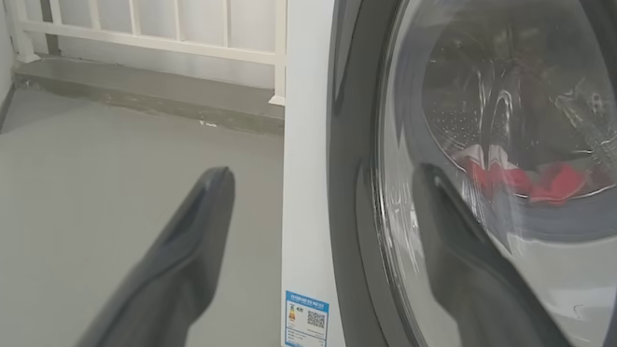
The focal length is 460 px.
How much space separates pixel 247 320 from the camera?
0.782 meters

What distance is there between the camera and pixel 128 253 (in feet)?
3.136

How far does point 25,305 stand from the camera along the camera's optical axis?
837 mm

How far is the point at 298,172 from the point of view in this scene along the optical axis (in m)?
0.572

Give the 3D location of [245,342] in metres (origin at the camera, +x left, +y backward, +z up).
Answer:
(0.094, -0.746, -0.259)

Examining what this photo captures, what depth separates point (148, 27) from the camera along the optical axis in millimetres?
1638

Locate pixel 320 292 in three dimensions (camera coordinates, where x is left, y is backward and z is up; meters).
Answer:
(-0.018, -0.649, -0.161)

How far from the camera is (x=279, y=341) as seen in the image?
74.5 centimetres

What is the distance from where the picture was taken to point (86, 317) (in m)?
0.813

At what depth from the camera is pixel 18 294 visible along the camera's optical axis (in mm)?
861

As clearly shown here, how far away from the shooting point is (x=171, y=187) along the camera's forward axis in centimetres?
116.7

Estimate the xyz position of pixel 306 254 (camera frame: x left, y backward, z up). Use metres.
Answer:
(0.001, -0.627, -0.107)

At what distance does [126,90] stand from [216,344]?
1.150 metres
